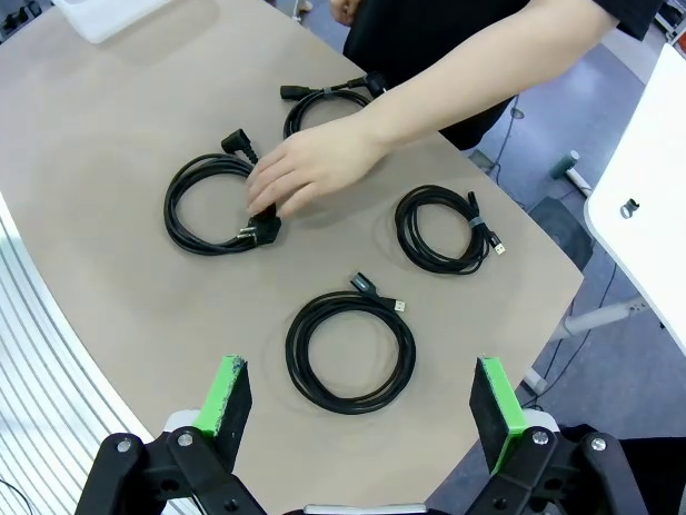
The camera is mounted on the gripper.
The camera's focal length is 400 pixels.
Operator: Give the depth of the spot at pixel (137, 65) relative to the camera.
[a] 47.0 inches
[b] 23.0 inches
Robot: [b] 23.0 inches
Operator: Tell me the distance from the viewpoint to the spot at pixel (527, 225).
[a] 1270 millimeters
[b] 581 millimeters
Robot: [b] 581 millimeters
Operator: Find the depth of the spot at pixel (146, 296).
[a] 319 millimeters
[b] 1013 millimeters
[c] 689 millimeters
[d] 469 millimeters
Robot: [d] 469 millimeters
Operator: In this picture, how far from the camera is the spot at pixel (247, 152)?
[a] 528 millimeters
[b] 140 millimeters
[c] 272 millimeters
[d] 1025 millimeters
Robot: [a] 528 millimeters
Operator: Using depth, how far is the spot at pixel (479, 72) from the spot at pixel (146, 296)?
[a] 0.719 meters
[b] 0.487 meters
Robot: [b] 0.487 meters
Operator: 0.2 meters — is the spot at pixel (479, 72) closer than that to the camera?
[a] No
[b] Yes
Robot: [a] No
